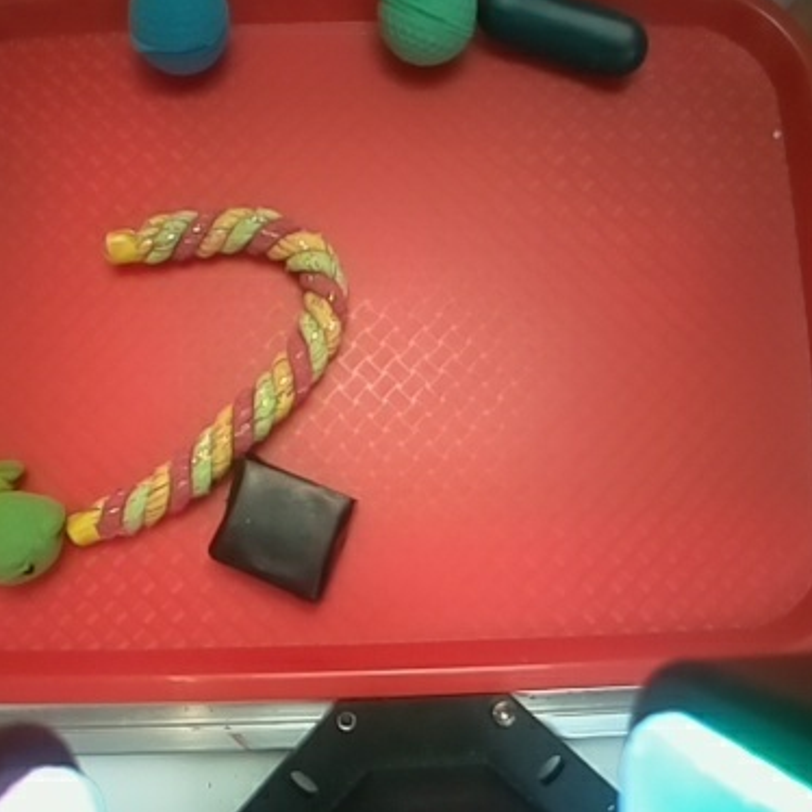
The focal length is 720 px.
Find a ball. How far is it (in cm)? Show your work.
Pixel: (428, 18)
Edges: (378, 24), (476, 24)
Size in pixels = 476 − 378 = 98 px
Real size ≈ 3.8 cm
Distance from the camera = focal length × real size ÷ size in pixels = 720 × 3.8 ÷ 98 = 27.9 cm
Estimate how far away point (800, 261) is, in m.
0.298
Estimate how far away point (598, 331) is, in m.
0.294
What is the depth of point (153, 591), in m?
0.283
